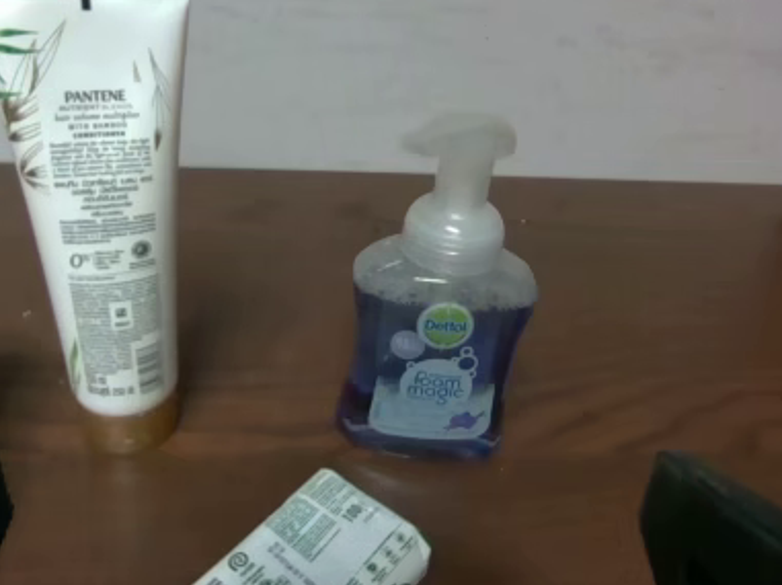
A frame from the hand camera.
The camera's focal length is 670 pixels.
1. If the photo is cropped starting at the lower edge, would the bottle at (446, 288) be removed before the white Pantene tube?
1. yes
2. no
1
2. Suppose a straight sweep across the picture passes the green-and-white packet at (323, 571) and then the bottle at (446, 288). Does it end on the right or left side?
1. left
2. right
2
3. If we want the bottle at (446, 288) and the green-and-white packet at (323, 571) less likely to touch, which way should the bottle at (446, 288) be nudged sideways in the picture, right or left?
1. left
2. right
2
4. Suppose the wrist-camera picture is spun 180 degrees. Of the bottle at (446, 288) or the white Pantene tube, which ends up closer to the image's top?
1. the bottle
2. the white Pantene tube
1
